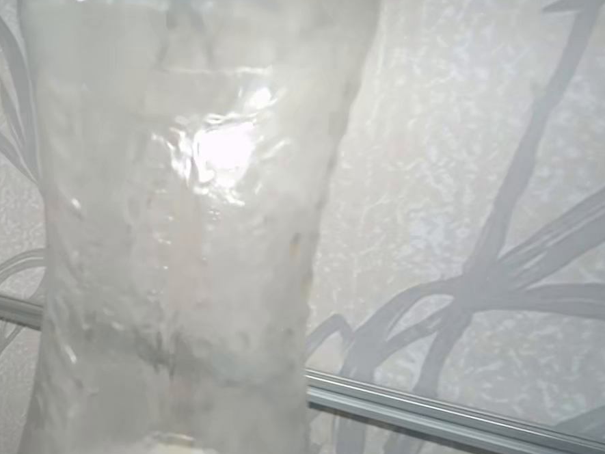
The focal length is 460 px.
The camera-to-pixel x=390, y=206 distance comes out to 586 mm.
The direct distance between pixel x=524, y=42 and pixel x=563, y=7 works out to 37 mm.
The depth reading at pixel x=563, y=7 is 554 mm.
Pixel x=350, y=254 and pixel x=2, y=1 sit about 691 mm from each other.
